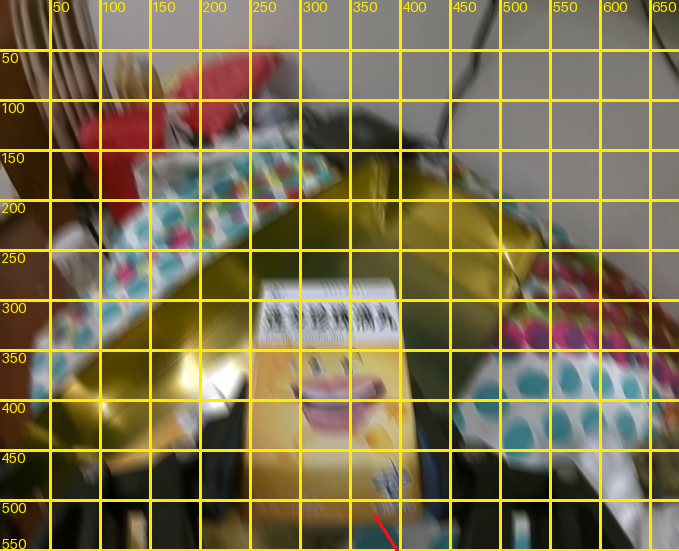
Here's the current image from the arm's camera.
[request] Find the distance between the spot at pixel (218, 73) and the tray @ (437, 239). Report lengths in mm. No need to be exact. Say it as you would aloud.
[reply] four hundred fifty-one millimetres
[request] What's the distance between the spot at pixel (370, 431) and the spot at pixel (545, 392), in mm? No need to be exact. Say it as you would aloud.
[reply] one hundred sixty-two millimetres
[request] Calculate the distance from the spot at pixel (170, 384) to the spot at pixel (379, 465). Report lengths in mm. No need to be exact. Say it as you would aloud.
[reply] one hundred sixty millimetres
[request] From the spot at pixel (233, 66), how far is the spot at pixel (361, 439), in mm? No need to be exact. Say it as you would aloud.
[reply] five hundred fifty-five millimetres
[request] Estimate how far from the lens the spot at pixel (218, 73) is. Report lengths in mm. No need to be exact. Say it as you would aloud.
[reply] four hundred forty-seven millimetres
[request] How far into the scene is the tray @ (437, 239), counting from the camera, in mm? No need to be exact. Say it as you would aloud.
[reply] two hundred sixty-eight millimetres
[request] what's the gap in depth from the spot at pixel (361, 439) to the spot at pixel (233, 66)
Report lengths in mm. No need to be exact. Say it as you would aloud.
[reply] three hundred fifty-five millimetres
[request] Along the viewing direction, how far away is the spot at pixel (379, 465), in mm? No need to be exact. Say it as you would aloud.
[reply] eighty-one millimetres
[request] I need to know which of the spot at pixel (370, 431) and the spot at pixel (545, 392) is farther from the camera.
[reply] the spot at pixel (545, 392)
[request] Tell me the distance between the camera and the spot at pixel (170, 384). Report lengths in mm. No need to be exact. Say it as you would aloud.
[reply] one hundred eighty-five millimetres
